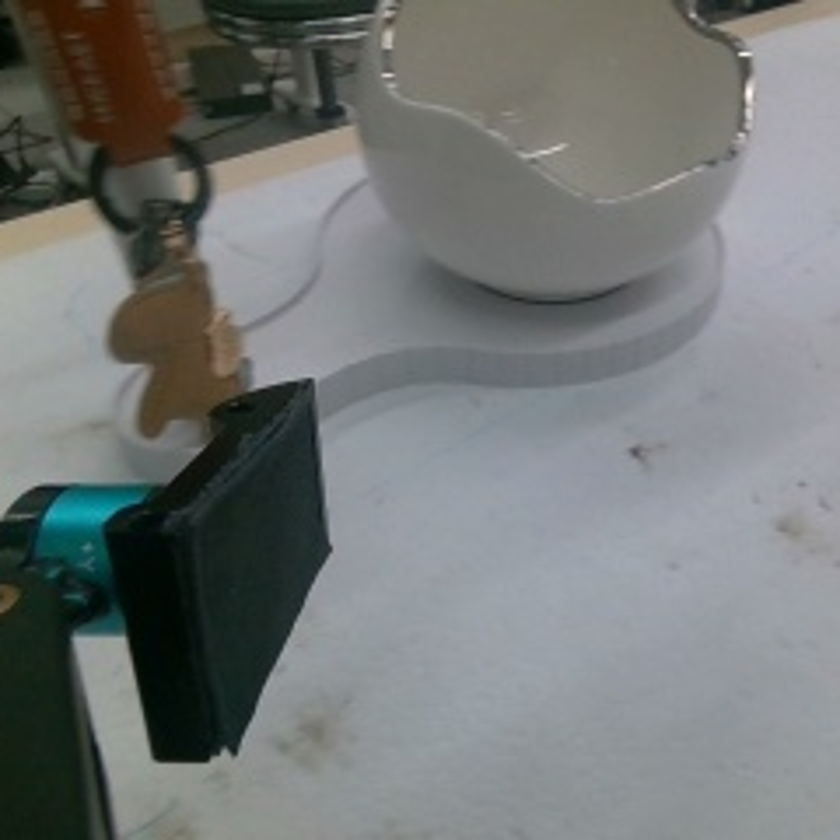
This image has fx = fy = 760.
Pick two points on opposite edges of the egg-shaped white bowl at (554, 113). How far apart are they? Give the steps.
True span ≈ 12.3 cm
Edges: (362, 150), (743, 150)
Apparent span = 743 - 362 = 381 px
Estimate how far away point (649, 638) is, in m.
0.196
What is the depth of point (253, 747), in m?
0.172
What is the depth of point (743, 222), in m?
0.357
